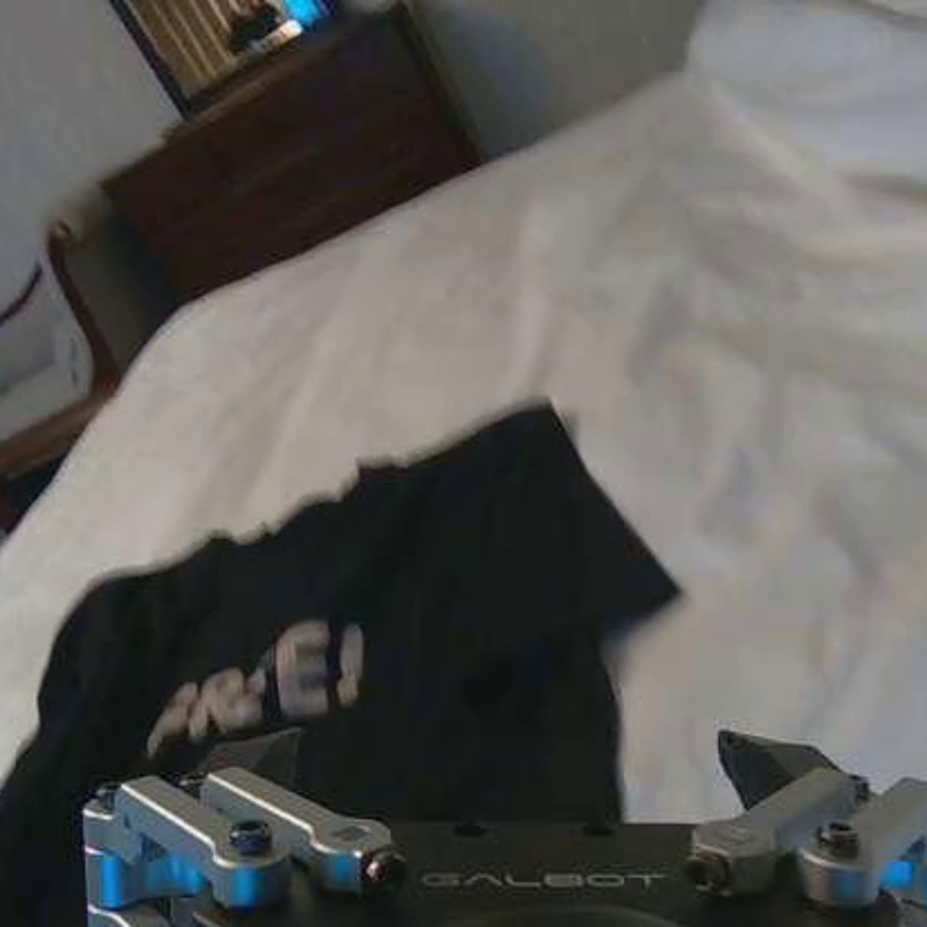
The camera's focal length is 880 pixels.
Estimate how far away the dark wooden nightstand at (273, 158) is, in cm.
295.4
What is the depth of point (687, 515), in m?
0.51
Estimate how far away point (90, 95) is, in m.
3.16
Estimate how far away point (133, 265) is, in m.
3.15
